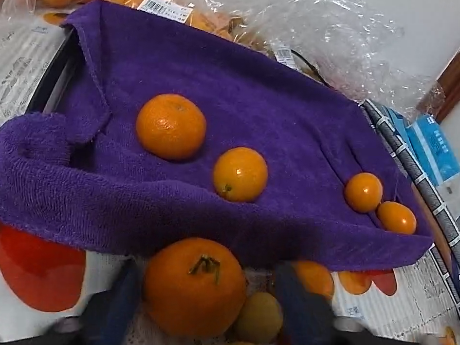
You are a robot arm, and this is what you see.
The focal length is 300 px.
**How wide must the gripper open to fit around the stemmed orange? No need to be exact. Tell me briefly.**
41 millimeters wide.

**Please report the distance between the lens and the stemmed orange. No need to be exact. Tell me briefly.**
Estimated at 103 millimeters.

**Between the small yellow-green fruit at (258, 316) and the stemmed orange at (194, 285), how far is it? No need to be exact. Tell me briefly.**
approx 40 millimeters

